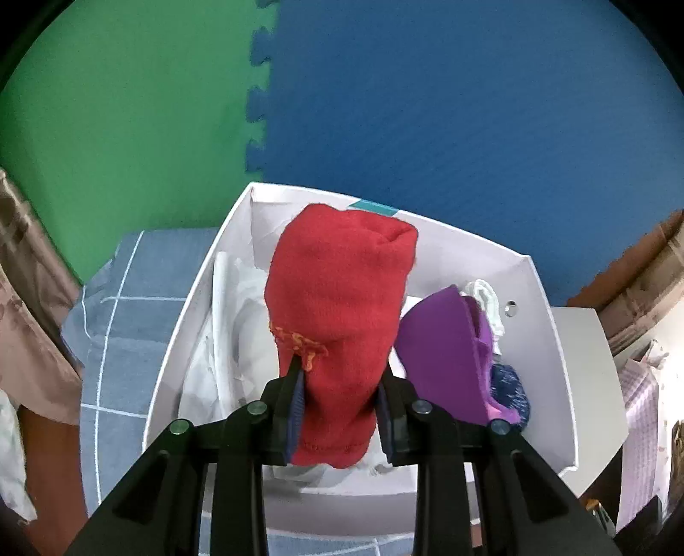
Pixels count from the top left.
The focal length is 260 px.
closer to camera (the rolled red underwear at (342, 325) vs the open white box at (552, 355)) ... the rolled red underwear
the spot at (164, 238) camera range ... 27.9 centimetres
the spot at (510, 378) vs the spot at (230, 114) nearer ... the spot at (510, 378)
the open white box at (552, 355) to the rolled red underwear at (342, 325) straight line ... 22.3 centimetres
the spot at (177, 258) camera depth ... 26.9 centimetres
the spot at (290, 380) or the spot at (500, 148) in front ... the spot at (290, 380)
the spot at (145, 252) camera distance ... 26.2 centimetres
